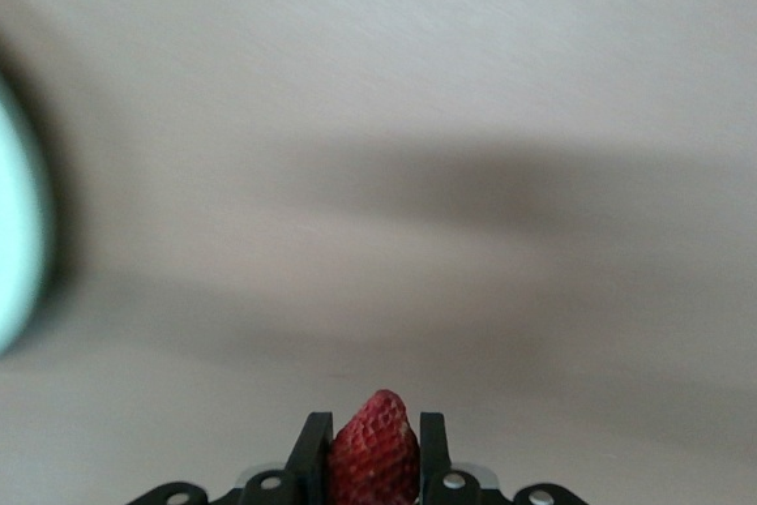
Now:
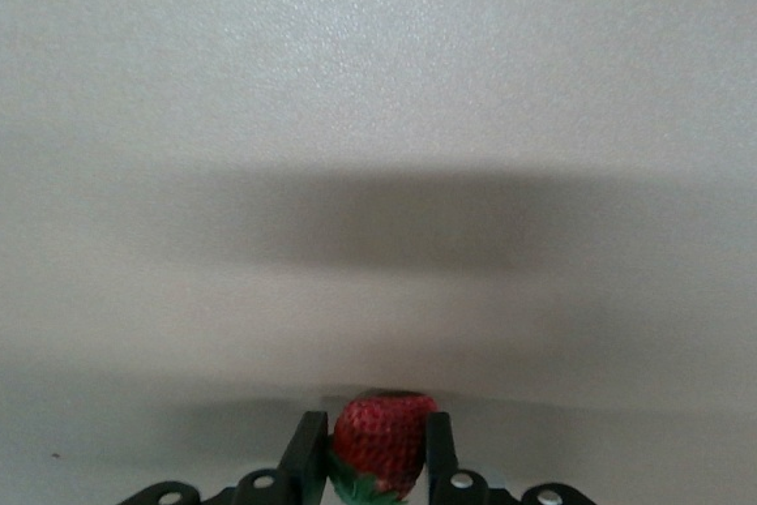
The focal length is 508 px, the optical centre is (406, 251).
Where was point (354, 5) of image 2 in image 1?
[629, 65]
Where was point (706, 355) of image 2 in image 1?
out of view
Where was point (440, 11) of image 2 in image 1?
[696, 72]
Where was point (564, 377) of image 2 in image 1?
[744, 353]
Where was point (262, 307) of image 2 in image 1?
[517, 281]
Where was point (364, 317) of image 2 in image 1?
[594, 295]
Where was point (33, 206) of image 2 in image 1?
[360, 196]
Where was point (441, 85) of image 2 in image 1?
[687, 127]
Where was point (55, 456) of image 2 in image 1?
[341, 374]
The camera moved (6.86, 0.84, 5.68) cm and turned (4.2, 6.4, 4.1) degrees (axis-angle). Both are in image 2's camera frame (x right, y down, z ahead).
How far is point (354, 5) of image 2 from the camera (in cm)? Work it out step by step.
Same point in image 1: (629, 65)
Lens distortion: small
Without the rotation = (629, 65) rotated by (-4.2, -6.4, -4.1) degrees = (548, 100)
Parallax in x = 548 − 354 = 194 px
Pixels from centre = 548 − 406 = 142 px
Depth = (focal length × move right − pixels from centre × move ahead) ÷ parallax = (508 × 6.86 − 142 × 5.68) ÷ 194 = (3484.88 − 806.56) ÷ 194 = 2678.32 ÷ 194 = 13.8 cm
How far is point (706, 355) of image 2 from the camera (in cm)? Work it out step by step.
Same point in image 1: out of view, so can't triangulate
Estimated depth ≈ 16.0 cm
